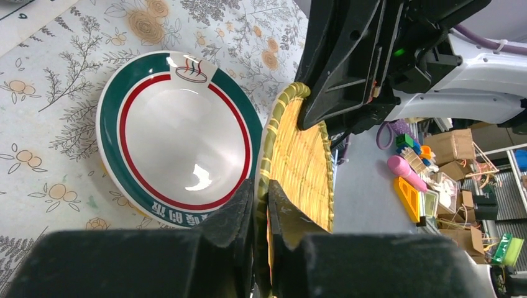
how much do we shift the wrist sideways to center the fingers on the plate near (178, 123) left: 9.5 cm
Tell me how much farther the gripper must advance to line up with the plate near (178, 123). approximately 13.5 cm
